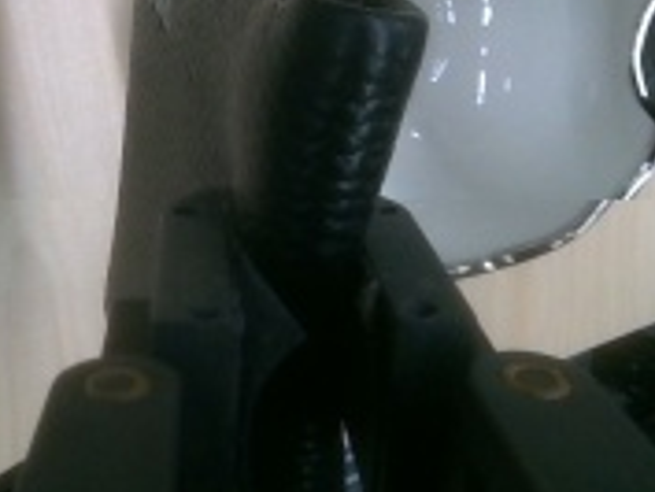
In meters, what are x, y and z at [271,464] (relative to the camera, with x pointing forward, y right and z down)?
(0.090, -0.006, 0.024)

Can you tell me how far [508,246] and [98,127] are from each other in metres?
0.136

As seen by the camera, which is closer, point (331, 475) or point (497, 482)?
point (497, 482)

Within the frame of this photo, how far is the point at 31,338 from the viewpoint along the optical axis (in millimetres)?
273

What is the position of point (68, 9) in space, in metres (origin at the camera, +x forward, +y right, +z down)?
(0.245, -0.083, -0.076)

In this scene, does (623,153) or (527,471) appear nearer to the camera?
(527,471)

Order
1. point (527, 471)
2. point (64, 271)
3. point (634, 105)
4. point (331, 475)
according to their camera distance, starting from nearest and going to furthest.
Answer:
point (527, 471) → point (331, 475) → point (634, 105) → point (64, 271)

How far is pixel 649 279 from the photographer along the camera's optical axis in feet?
1.439

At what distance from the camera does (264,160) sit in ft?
0.280

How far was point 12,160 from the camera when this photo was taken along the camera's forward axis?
250 millimetres

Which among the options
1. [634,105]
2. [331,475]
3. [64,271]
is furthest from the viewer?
[64,271]

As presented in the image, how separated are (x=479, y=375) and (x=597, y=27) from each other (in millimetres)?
180

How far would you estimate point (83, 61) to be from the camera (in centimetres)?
25.2

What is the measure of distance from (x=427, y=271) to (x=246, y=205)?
0.021 m

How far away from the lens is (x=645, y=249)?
1.411 feet

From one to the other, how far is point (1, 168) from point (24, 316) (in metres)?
0.054

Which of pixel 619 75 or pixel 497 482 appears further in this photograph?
pixel 619 75

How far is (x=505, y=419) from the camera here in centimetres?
6.8

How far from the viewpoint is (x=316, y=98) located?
0.081 meters

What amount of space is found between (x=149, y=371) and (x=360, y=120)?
32 millimetres

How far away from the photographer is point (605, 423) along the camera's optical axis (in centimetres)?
6.9

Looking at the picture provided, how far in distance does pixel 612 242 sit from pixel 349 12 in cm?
36.6

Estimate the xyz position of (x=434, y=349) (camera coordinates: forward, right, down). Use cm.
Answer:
(7.8, 1.0, 0.9)
